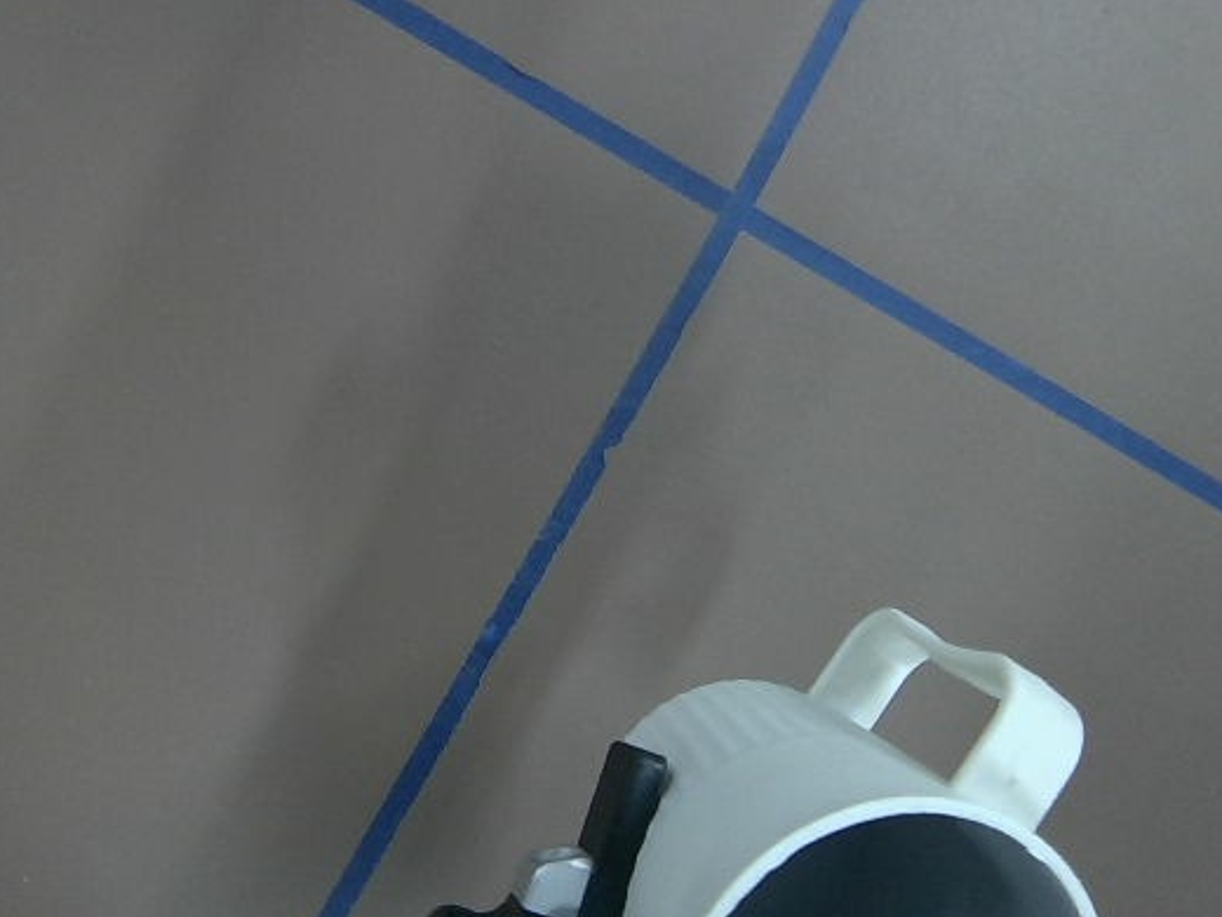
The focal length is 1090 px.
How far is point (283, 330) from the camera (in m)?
0.401
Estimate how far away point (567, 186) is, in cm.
40.6
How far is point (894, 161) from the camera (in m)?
0.416
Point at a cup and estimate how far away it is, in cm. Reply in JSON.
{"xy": [755, 859], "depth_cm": 19.6}
